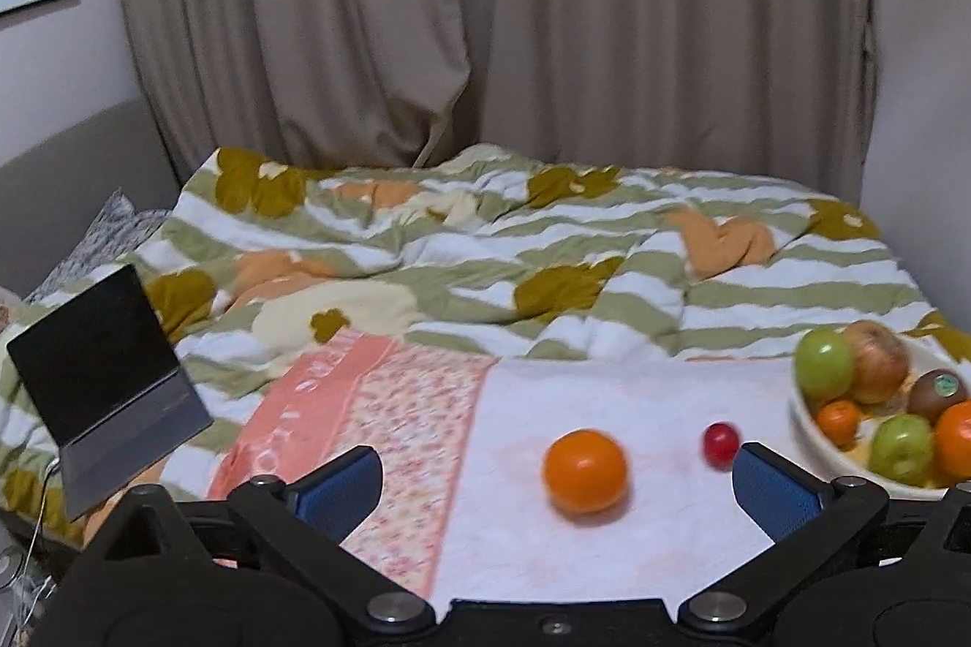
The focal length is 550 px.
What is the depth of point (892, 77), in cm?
109.7
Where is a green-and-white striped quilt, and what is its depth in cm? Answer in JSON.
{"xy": [493, 250], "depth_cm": 100.6}
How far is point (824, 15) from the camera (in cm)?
119.0
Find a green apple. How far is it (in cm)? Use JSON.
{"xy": [822, 362], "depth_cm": 38.1}
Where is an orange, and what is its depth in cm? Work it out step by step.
Location: (583, 471)
Edge pixels: (547, 486), (624, 455)
Span in the image = √((624 - 547)² + (486 - 455)²) = 83 px
Physical span ≈ 5.4 cm
Depth = focal length × physical span / span in the image = 550 × 5.4 / 83 = 35.8 cm
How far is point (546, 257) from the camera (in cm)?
101.0
